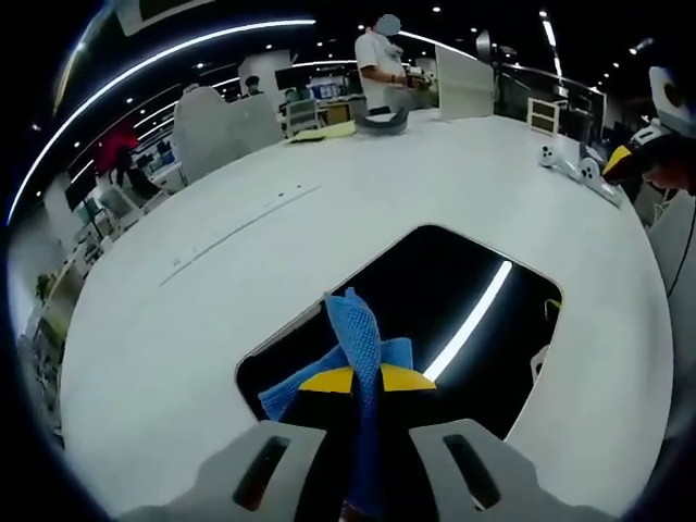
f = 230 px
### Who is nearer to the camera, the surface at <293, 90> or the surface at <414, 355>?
the surface at <414, 355>

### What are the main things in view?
A white table, a flat shiny black panel, a blue cloth, a gripper with yellow tips, some white objects at the table's edge, and people and chairs in the background.

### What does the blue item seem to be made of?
Woven fabric

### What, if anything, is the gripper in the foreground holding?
It is holding a blue cloth between its yellow-tipped jaws.

